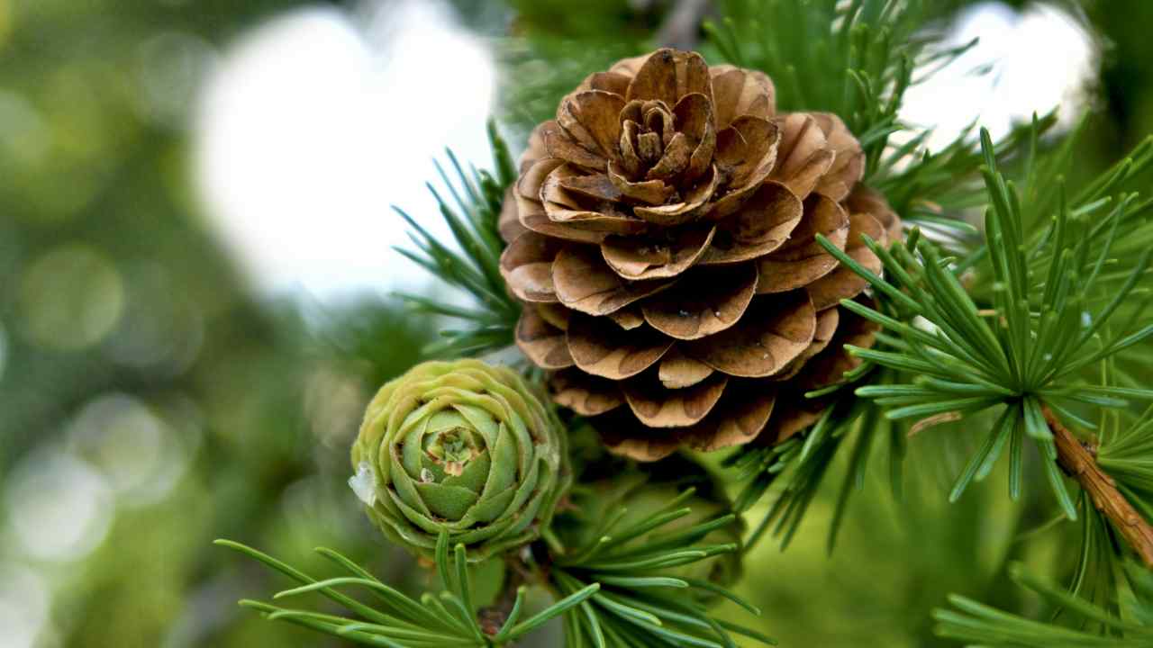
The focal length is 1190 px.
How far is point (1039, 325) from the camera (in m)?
0.084
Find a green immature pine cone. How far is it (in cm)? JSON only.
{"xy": [460, 459], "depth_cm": 9.6}
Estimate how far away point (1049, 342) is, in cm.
8.6
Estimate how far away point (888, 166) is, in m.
0.113
